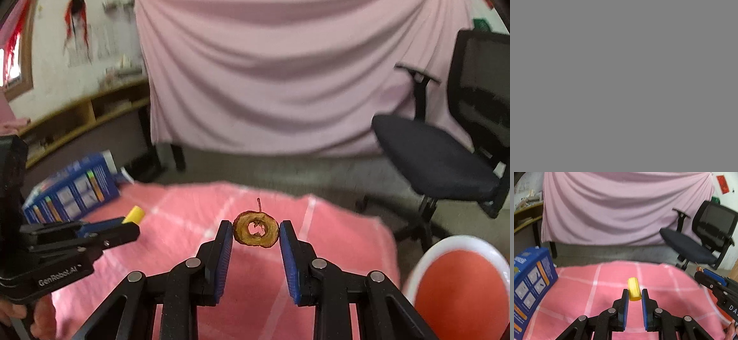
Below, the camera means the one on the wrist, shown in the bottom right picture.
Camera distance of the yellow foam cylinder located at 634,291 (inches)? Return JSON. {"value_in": 5}
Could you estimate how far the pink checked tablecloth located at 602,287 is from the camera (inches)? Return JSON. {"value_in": 8}
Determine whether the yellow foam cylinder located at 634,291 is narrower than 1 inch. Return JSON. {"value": true}
